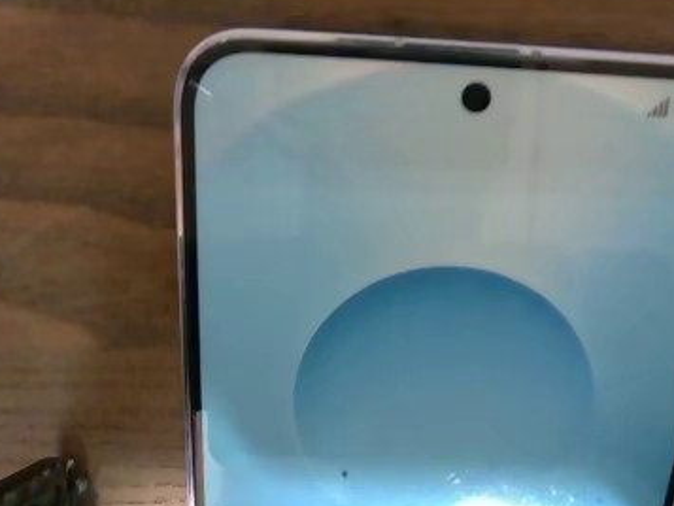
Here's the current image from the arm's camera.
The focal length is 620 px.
| the point at (6, 201) camera depth | 86 millimeters |
| camera-to-point at (606, 382) distance | 80 millimeters |
| depth to the point at (187, 395) | 85 millimeters |
